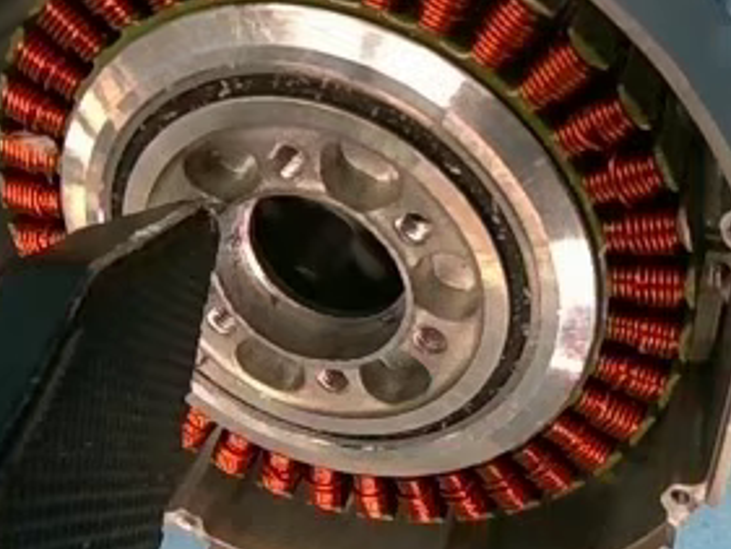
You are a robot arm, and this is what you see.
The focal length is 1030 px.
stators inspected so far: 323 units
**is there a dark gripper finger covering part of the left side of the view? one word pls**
Yes

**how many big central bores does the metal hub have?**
The hub has one big central bore.

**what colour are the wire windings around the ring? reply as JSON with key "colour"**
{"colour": "orange"}

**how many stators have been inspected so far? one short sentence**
323 stators have been inspected so far.

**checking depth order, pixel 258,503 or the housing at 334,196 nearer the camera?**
the housing at 334,196

